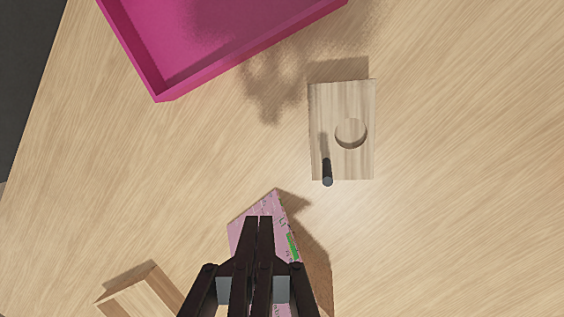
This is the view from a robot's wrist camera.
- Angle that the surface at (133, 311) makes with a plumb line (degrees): 89
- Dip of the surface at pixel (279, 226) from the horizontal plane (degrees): 52
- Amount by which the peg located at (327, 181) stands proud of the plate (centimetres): 4.6
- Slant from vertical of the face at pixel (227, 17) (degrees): 90
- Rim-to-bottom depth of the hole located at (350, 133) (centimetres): 0.8
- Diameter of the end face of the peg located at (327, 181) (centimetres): 0.8
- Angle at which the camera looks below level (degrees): 70
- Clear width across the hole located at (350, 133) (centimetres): 2.8
